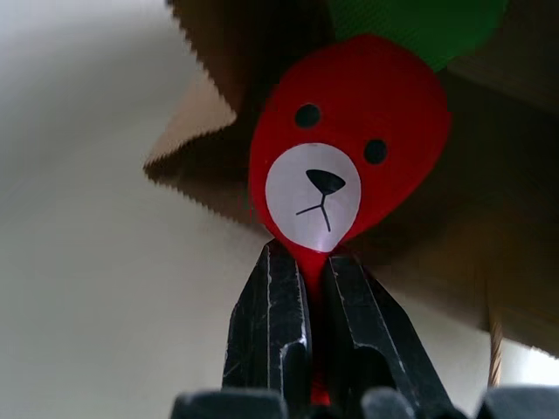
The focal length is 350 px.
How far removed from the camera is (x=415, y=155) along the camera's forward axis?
0.079 meters

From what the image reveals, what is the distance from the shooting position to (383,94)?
77 millimetres

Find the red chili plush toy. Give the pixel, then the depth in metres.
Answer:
[349, 147], 0.077 metres

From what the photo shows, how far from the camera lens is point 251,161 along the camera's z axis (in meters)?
0.082

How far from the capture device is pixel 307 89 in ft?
0.257

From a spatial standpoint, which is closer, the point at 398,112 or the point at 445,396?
the point at 445,396

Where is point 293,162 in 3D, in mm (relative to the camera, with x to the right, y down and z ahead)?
(4, -11, 79)

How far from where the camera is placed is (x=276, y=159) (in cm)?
8.0

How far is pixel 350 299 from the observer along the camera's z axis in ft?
0.212

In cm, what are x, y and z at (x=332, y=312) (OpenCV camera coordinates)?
(1.1, 2.0, 6.7)

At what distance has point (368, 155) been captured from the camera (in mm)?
78

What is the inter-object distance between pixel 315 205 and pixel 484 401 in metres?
0.045

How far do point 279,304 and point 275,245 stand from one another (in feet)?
0.073

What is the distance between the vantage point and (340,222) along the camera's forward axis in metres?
0.078

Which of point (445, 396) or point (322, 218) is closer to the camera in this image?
point (445, 396)

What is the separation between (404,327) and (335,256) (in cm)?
2.2
